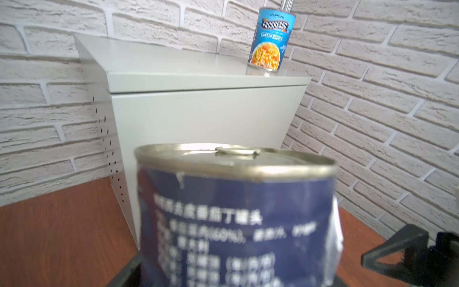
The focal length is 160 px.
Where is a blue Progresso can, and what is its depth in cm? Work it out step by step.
Pixel: (275, 22)
Edge pixels: (254, 35), (287, 43)
Apparent size = √((287 − 254)² + (43 − 35)²) = 34 px
Physical size ≈ 8.0 cm
Distance = focal length × physical size ÷ apparent size = 160 × 8.0 ÷ 34 = 37.6 cm
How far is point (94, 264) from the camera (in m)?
0.323
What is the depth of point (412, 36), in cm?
42.1
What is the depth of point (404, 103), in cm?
45.7
